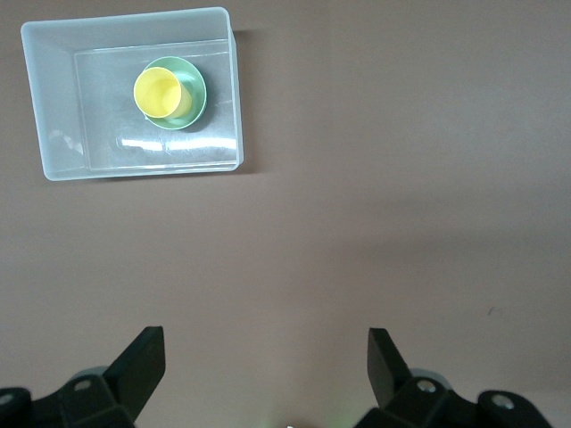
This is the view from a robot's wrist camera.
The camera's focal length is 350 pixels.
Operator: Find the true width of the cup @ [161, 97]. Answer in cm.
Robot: 8.4 centimetres.
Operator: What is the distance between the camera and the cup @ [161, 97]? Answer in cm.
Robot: 56.1 centimetres.
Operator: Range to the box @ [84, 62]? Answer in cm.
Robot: 62.0 centimetres.
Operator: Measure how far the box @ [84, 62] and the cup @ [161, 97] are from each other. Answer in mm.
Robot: 193 millimetres.
